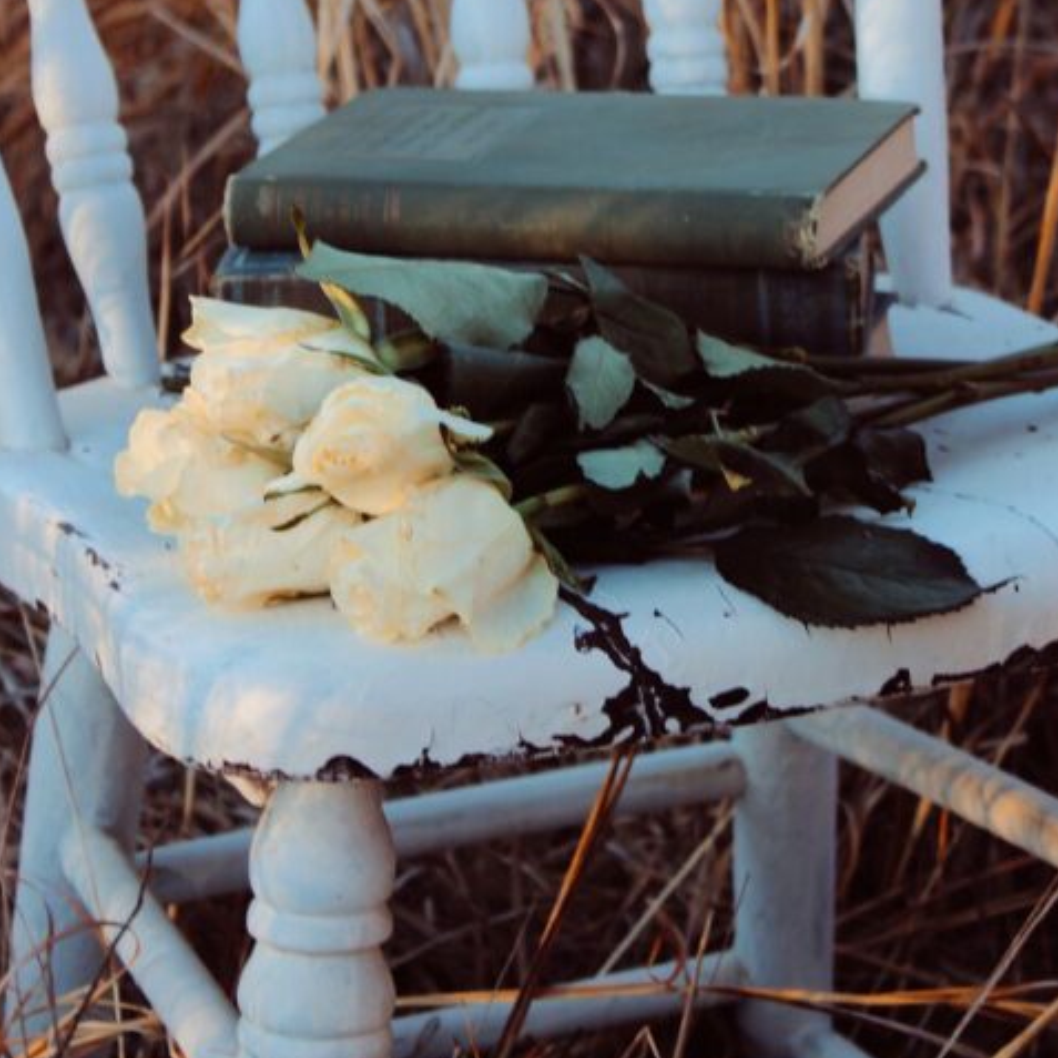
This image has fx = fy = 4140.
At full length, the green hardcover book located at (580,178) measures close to 0.7 feet.
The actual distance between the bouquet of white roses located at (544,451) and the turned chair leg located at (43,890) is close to 1.3 feet.
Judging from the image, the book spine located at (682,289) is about 0.7 feet long.
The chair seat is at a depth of 3.9 feet.
